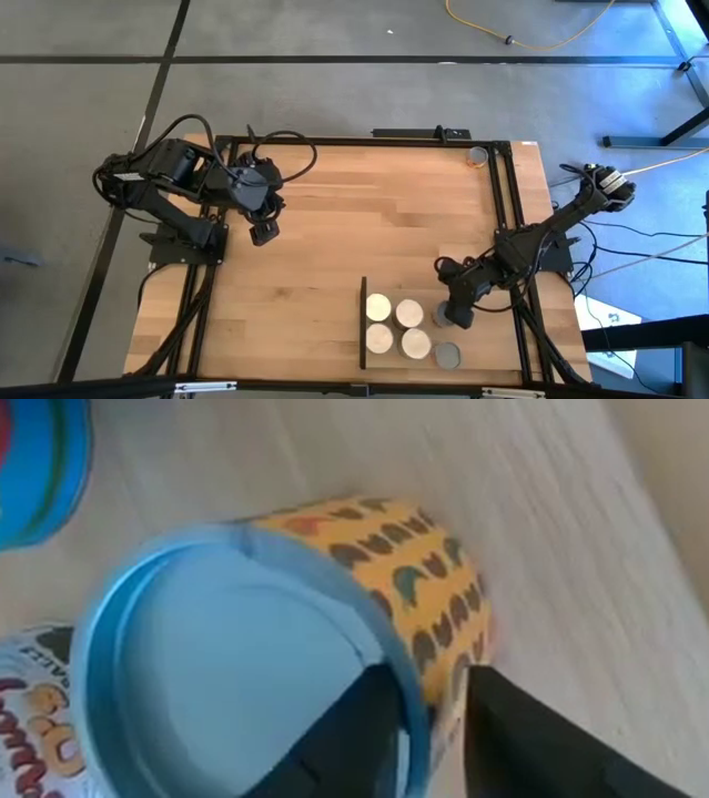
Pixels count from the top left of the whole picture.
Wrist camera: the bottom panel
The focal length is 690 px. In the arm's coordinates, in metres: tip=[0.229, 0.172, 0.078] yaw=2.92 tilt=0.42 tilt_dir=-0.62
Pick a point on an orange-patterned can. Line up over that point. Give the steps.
Orange-patterned can: pixel (311, 650)
Spot straight below the gripper: (441, 691)
Offset right in the image ~ -0.022 m
Offset up in the image ~ 0.004 m
Image right, in the arm's axes = (cos(yaw), sin(yaw)) = (cos(2.92), sin(2.92)) = (-0.976, 0.220)
Image up, in the arm's axes = (-sin(yaw), cos(yaw)) = (-0.220, -0.976)
Move = offset right * image right + offset up * image up = -0.022 * (-0.976, 0.220) + 0.004 * (-0.220, -0.976) = (0.021, -0.009) m
Target = tip + move = (0.229, 0.172) + (0.021, -0.009) = (0.250, 0.163) m
Distance to move = sqrt(0.021**2 + (-0.009)**2) = 0.023 m
Already lined up (within 0.02 m)? 0.023 >= 0.02, so no
